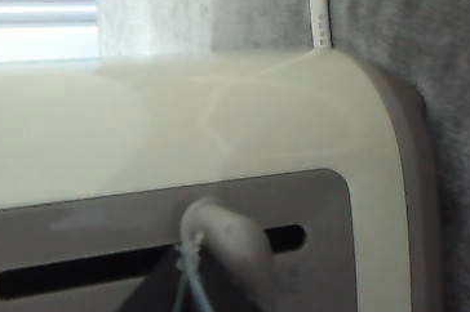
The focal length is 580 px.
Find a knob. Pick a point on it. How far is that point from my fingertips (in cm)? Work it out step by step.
Where the fingertips would meet: at (198, 258), depth: about 13.4 cm
Knob: at (222, 227), depth: about 15.2 cm
Ahead = object depth - fingertip depth = 15.2 - 13.4 = 1.8 cm
Right of the fingertips: about 0.6 cm
Down from the fingertips: about -0.5 cm
Distance = sqrt(ahead^2 + right^2 + down^2) = sqrt(1.8^2 + 0.6^2 + (-0.5)^2) = 2.0 cm
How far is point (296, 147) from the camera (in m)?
0.177
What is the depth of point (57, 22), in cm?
167.3
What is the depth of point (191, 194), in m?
0.164
